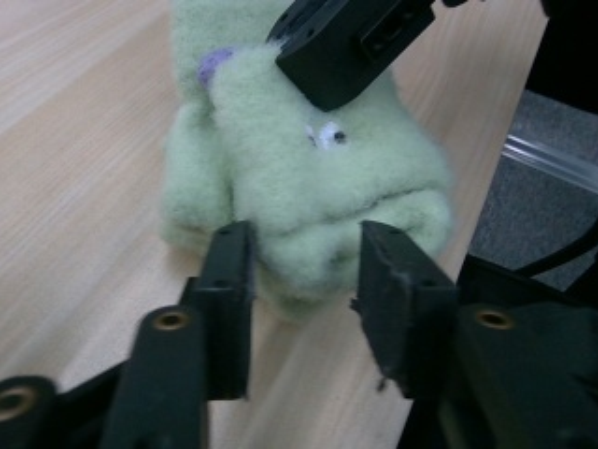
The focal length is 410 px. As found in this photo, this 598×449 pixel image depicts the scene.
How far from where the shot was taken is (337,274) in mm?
115

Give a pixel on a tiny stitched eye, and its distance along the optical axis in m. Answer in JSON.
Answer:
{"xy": [327, 135], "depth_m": 0.115}

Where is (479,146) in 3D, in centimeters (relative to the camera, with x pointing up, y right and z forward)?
(3.7, 8.6, 19.8)

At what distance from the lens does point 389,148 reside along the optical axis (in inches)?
4.61

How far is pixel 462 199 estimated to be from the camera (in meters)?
0.179

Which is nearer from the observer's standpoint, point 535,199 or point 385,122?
point 385,122

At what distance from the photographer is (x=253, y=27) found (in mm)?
130

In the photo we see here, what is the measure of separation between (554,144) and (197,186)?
55.02 inches

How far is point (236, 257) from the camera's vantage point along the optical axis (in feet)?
0.254

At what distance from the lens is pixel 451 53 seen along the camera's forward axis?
23.6 cm

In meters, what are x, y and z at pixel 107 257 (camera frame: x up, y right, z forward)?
(-0.012, -0.069, 0.141)

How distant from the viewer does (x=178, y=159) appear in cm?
12.7

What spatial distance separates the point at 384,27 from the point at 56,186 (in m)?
0.132

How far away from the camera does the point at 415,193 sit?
11.9 cm

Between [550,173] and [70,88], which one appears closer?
[70,88]

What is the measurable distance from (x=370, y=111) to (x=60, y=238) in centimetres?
11.7

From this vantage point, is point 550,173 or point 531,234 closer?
point 531,234

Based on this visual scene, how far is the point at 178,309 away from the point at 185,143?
2.91 inches
